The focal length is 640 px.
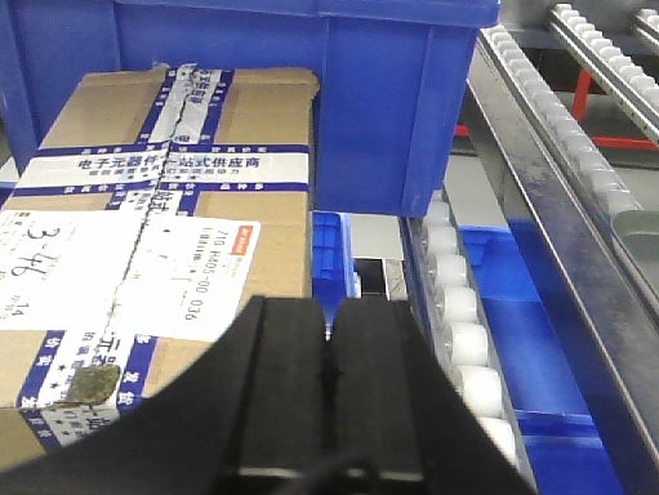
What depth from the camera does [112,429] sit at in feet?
0.25

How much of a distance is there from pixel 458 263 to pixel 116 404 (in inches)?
11.88

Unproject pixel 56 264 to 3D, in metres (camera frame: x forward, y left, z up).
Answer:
(0.278, 0.119, -0.007)

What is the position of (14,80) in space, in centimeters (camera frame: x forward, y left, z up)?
(41.4, 20.8, 11.1)

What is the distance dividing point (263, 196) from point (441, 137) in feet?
0.58

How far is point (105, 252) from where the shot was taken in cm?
28.4

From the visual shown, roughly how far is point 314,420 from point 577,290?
0.35m

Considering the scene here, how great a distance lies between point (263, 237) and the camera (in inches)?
11.60

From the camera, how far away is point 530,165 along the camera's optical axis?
0.55 meters

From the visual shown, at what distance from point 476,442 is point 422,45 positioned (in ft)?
1.17

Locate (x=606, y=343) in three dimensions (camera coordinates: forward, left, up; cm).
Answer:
(36.5, -15.4, -5.3)

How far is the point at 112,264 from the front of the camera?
27.8 centimetres

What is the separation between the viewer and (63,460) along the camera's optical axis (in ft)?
0.22

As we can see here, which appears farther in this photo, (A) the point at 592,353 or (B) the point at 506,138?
(B) the point at 506,138

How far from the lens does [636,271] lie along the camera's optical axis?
43.0 centimetres

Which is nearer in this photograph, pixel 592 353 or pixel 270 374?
pixel 270 374

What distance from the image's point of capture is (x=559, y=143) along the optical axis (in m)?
0.60

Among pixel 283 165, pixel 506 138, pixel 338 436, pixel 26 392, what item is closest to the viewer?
pixel 338 436

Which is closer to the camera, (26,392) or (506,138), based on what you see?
(26,392)

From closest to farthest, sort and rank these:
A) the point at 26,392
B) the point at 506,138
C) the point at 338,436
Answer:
1. the point at 338,436
2. the point at 26,392
3. the point at 506,138

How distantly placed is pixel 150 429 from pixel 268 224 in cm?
22.7

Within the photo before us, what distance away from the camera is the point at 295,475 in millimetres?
78
